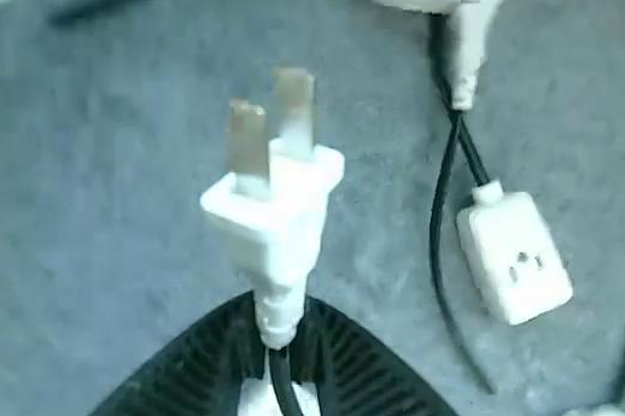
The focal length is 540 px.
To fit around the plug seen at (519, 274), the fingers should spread 3.4 cm.
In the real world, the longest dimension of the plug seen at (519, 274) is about 5.6 cm.
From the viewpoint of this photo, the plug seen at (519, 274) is 22.0 cm away.
